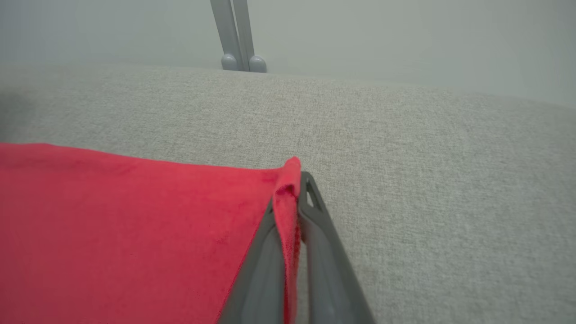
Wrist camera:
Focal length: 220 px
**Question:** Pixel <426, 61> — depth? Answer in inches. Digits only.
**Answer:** 17.8

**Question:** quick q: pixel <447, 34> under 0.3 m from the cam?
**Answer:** No

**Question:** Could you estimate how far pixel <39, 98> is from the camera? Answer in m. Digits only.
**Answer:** 0.205

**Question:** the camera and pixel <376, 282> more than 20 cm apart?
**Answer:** No

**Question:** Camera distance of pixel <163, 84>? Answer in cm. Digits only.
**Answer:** 21.8

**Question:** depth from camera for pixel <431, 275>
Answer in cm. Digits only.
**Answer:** 11.0

